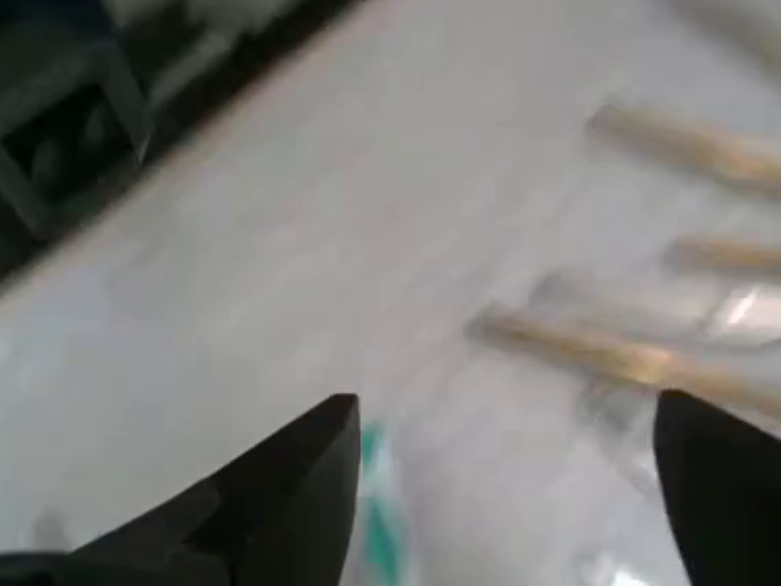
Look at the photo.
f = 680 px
(1) The gripper needs to line up with the teal handle at x=384, y=553; what side-to-side move does that take, in centimetres?
Solution: Left 2.6 centimetres
(2) What's the approach-axis offset to the teal handle at x=384, y=553 from the fingertips, in centimetres?
Solution: About 6.5 centimetres
(3) In the image, to point at the teal handle at x=384, y=553, up or down for the end effector?
Solution: Down
